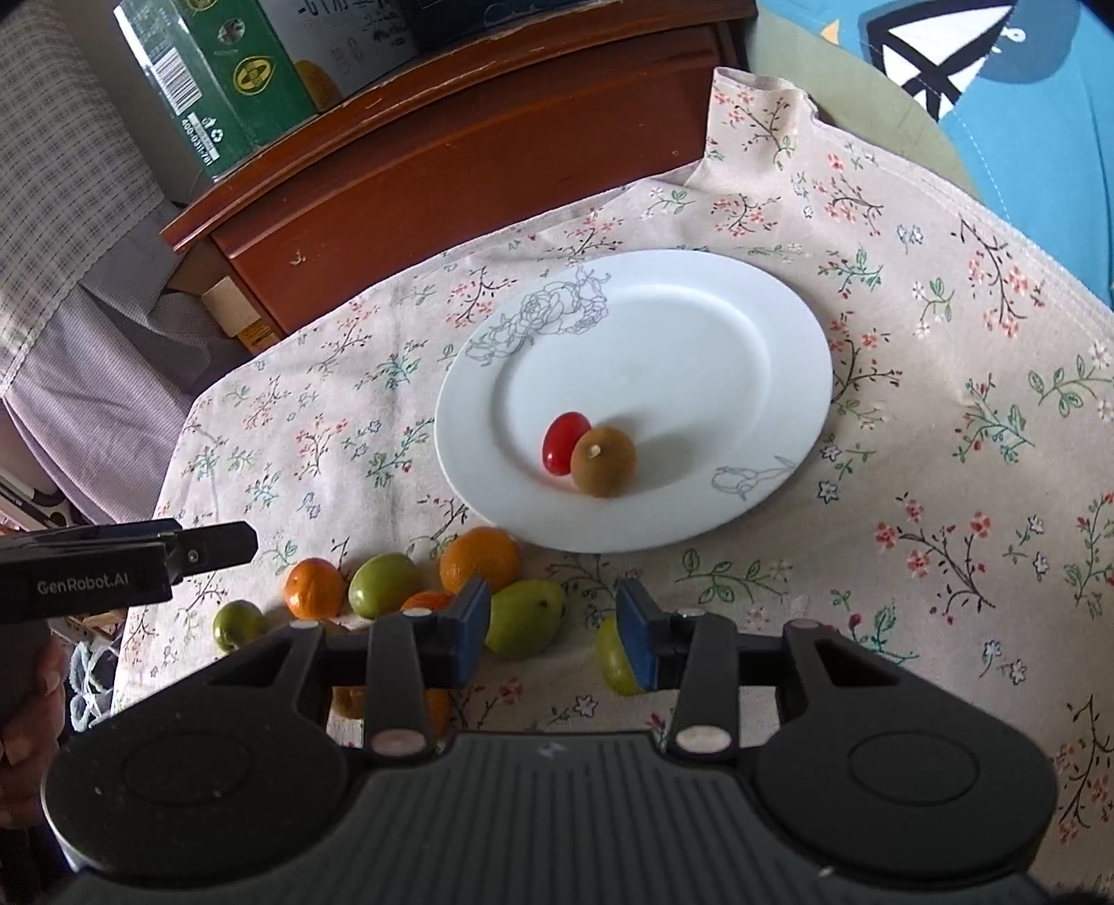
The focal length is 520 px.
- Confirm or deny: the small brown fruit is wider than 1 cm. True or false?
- true
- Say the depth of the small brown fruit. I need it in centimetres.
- 20.6 cm
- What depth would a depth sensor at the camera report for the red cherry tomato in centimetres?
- 23.0 cm
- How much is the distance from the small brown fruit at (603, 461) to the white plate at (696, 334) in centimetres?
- 10.5 cm
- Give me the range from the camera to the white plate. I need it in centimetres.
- 26.2 cm
